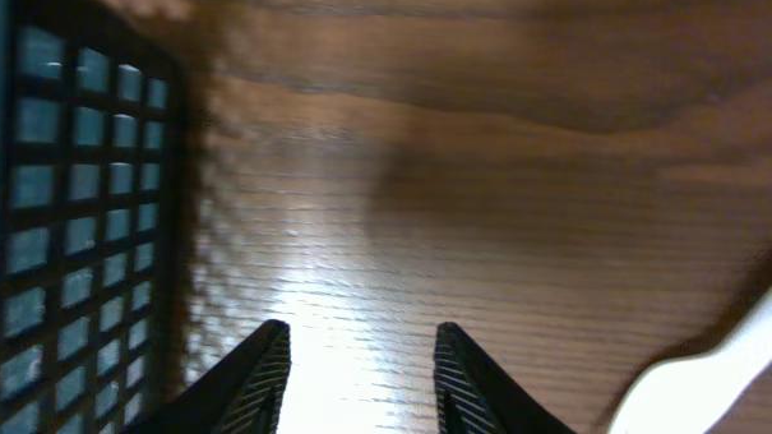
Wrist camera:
* **the white plastic utensil near (685,391) observed depth (cm):** 13.5
* **the white plastic utensil near (685,391) lateral displacement (cm):** right: 10.7
